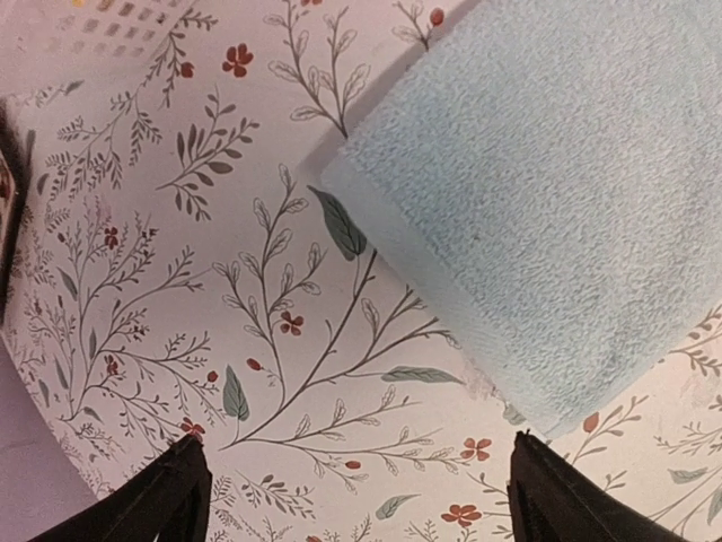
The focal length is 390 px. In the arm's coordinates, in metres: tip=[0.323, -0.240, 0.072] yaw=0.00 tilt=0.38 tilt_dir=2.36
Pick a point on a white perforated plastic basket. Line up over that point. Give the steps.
White perforated plastic basket: at (76, 53)
Where the gripper would land: (404, 360)
Gap right in the picture: about -0.122 m
Gap up in the picture: about 0.134 m
Picture right, in the arm's axes = (cos(yaw), sin(yaw)) = (cos(0.00), sin(0.00)) = (1.000, 0.000)
Picture up, in the arm's axes = (-sin(yaw), cos(yaw)) = (0.000, 1.000)
Move = gap right * picture right + gap up * picture up = -0.122 * (1.000, 0.000) + 0.134 * (0.000, 1.000) = (-0.122, 0.134) m
Goal = tip + move = (0.323, -0.240) + (-0.122, 0.134) = (0.201, -0.106) m
Length of the move = sqrt((-0.122)^2 + 0.134^2) = 0.181 m
Lined up before the move (within 0.02 m)? 0.181 >= 0.02, so no
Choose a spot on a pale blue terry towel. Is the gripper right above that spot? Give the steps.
Pale blue terry towel: at (533, 177)
Where the gripper would land: (404, 360)
Gap right in the picture: about 0.046 m
Gap up in the picture: about 0.075 m
Picture right, in the arm's axes = (cos(yaw), sin(yaw)) = (cos(0.00), sin(0.00)) = (1.000, 0.000)
Picture up, in the arm's axes = (-sin(yaw), cos(yaw)) = (0.000, 1.000)
Move = gap right * picture right + gap up * picture up = 0.046 * (1.000, 0.000) + 0.075 * (0.000, 1.000) = (0.046, 0.075) m
Goal = tip + move = (0.323, -0.240) + (0.046, 0.075) = (0.369, -0.165) m
Length of the move = sqrt(0.046^2 + 0.075^2) = 0.088 m
Lined up (within 0.02 m)? 0.088 >= 0.02, so no
